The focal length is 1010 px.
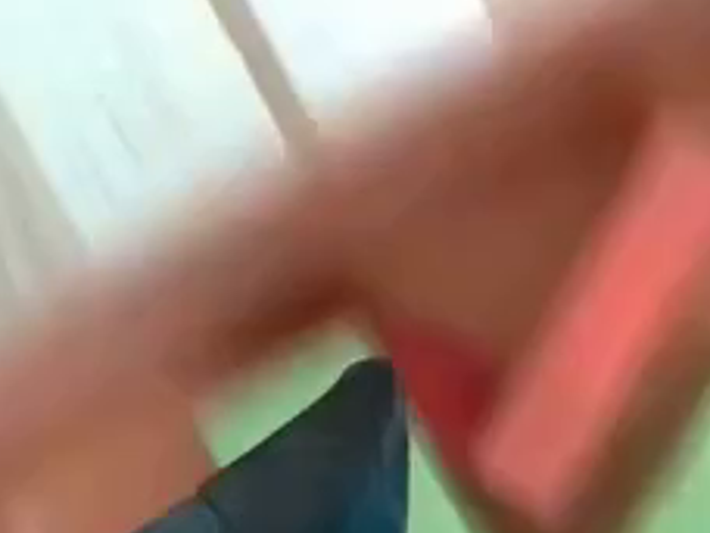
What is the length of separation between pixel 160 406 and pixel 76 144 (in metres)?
0.051

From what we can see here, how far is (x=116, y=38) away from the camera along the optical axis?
19.1 centimetres

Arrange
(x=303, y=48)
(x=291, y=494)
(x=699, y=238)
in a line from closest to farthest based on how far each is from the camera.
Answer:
1. (x=291, y=494)
2. (x=699, y=238)
3. (x=303, y=48)

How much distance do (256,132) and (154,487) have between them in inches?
2.73

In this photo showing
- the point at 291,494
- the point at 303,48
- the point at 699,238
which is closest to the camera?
the point at 291,494

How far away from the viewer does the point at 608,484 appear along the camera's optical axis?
0.588ft

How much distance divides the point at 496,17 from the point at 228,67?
0.049 m

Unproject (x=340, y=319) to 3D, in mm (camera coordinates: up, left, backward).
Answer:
(-10, 2, -187)

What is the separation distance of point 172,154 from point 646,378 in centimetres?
9.5

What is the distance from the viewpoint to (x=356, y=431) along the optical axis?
0.296 ft

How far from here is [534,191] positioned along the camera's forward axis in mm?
178

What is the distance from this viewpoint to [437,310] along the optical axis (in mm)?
185

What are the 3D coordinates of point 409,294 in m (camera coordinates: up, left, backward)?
(-0.005, -0.010, -0.185)

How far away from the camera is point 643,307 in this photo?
0.544 feet

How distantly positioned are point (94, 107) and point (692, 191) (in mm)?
109

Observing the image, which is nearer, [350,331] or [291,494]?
[291,494]

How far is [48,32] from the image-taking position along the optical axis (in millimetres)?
194

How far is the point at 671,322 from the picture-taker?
0.171 meters

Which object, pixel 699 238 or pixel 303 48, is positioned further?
pixel 303 48

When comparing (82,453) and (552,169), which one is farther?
(82,453)

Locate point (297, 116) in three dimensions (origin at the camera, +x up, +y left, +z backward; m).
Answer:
(0.027, 0.010, -0.186)

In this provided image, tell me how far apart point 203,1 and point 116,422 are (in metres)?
0.079

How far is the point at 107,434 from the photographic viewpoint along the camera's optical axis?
19.8 centimetres
